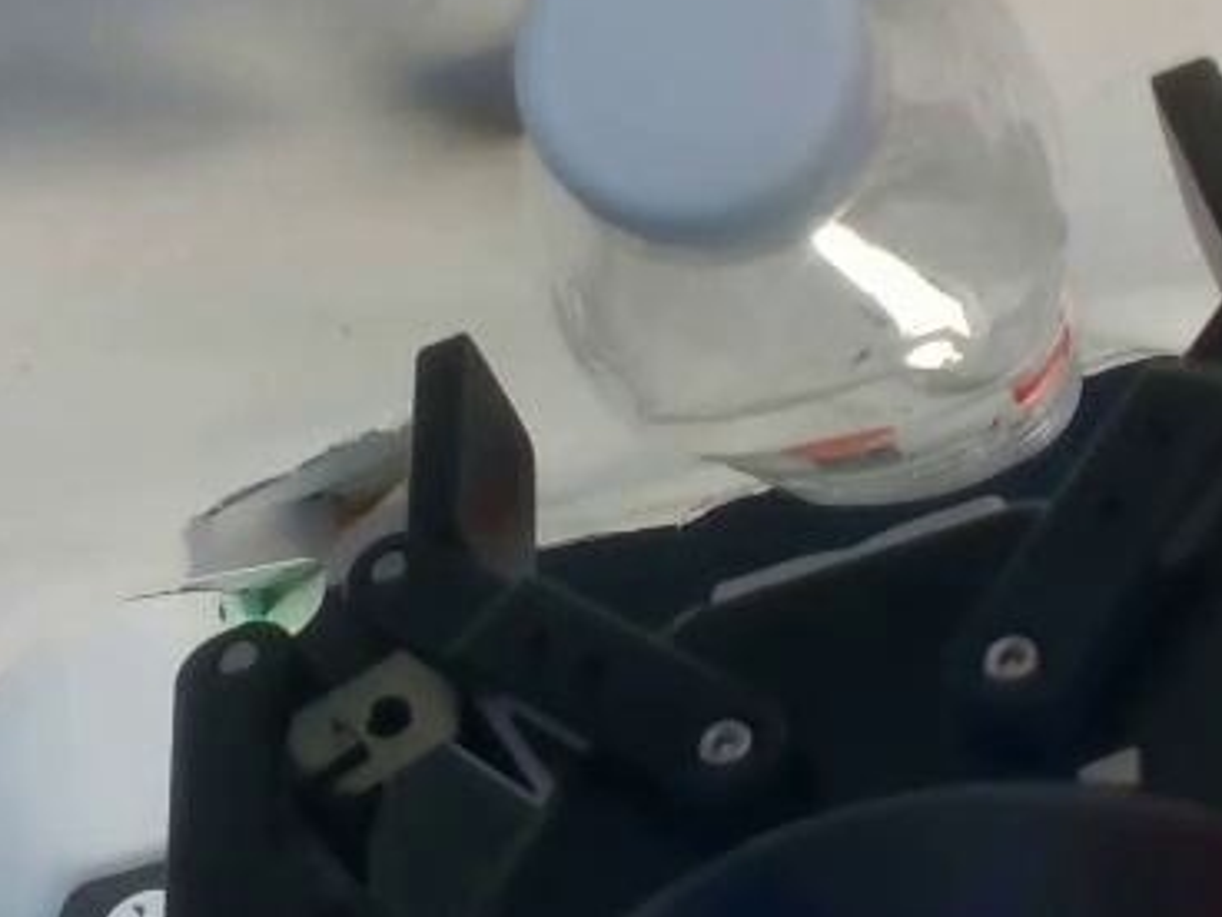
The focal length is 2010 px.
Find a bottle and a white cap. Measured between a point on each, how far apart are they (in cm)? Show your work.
Bottle: pixel (791, 181), depth ≈ 17.9 cm
White cap: pixel (695, 71), depth ≈ 17.6 cm
Difference in the image plane ≈ 1.3 cm
Depth difference = 17.9 − 17.6 = 0.3 cm
Total distance = √(difference in the image plane² + depth difference²) = √(1.3² + 0.3²) = 1.3 cm
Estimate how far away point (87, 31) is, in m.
0.223
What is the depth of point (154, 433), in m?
0.470
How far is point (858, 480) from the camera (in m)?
0.284
